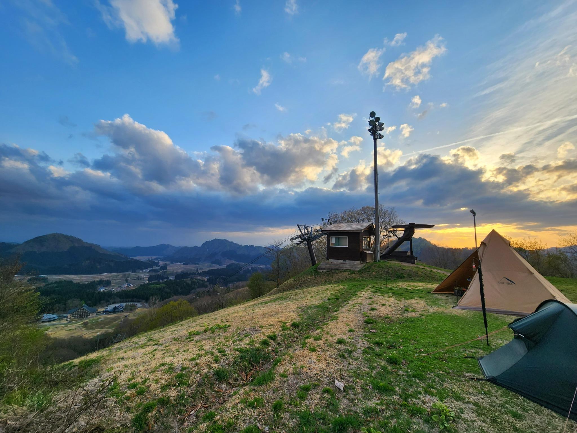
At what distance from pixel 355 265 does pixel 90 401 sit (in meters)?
25.4

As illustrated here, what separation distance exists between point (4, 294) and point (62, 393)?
64.2ft

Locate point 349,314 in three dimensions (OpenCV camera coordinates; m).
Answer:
(3.55, 5.70, 12.07)

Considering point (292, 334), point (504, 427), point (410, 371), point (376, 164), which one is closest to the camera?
point (504, 427)

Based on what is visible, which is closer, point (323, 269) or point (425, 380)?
point (425, 380)

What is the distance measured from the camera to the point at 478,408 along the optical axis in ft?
16.0

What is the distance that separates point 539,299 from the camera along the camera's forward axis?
416 inches

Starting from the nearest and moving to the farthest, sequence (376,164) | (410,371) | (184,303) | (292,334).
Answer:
1. (410,371)
2. (292,334)
3. (376,164)
4. (184,303)

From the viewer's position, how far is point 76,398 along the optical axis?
6.15 m

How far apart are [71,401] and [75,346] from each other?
6305 centimetres

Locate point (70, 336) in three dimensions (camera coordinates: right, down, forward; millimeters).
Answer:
(-58860, 32497, 56031)

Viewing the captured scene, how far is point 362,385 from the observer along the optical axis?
19.6ft

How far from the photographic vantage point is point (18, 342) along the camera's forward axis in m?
16.8

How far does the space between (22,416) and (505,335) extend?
1516 centimetres

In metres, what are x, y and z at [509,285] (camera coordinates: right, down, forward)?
(12.13, 3.80, 11.38)

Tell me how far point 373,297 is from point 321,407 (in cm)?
1175

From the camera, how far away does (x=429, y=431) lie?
4.38 meters

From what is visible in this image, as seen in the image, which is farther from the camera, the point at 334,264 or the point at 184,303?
the point at 184,303

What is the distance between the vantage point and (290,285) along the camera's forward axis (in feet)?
86.6

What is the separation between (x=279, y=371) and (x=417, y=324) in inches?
301

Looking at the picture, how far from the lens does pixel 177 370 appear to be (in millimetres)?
7266

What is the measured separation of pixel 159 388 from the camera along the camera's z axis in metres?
6.36

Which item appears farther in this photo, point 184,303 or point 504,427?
point 184,303
